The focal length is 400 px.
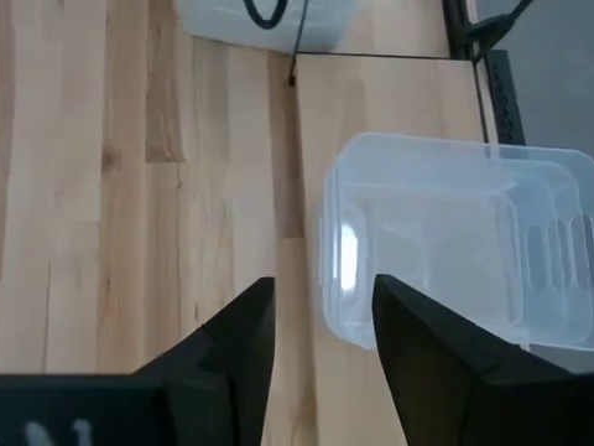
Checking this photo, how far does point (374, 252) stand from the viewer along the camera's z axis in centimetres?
39.0

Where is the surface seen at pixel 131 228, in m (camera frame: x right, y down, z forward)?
(-0.168, 0.006, 0.402)

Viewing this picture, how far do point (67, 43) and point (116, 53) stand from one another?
5.3 cm

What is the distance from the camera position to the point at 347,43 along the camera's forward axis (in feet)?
1.599

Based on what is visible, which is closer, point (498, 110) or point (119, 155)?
point (119, 155)

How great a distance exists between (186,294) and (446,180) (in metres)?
0.272

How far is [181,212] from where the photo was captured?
16.30 inches

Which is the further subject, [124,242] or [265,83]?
[265,83]

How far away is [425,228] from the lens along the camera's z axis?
39.2 centimetres

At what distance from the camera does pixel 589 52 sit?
171.4 cm

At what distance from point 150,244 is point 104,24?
10.04 inches

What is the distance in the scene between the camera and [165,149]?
42.4 centimetres

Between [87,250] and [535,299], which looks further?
[87,250]

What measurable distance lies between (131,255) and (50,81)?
20.8cm

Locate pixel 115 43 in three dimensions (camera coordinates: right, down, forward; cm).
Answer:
(-20.1, -19.8, 43.7)

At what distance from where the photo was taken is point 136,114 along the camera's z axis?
1.397 ft

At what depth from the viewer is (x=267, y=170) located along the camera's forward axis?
0.439 meters

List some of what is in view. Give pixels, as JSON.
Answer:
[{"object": "clear basket", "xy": [468, 242]}]
